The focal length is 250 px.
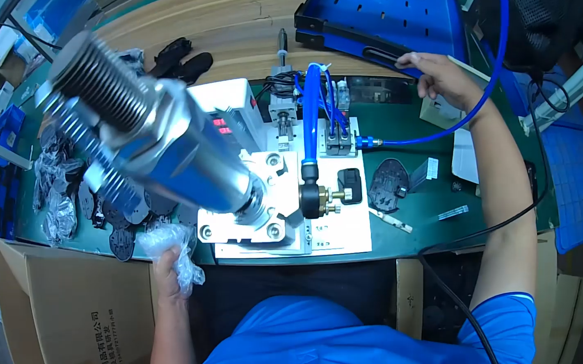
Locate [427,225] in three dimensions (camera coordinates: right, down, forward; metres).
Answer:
(0.281, 0.090, 0.463)

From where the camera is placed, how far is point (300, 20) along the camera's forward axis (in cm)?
49.1

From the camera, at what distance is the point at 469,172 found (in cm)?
41.8

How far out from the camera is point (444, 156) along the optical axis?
1.563 feet

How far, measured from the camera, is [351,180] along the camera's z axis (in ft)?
1.49

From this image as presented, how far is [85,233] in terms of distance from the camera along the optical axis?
55.9 cm

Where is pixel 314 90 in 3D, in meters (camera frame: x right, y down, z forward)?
(0.018, -0.074, 0.194)

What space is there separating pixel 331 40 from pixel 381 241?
466 millimetres

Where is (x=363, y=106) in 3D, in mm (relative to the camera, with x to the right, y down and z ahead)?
(163, -174, 545)

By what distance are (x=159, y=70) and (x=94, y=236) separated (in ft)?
1.65

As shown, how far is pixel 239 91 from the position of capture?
1.148 feet

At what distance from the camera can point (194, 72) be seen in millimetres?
599

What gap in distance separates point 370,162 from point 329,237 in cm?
18.1

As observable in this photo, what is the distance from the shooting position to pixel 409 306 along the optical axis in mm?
490

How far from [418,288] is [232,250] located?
0.47m

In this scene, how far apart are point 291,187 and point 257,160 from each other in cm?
3.0

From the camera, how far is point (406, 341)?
10.12 inches
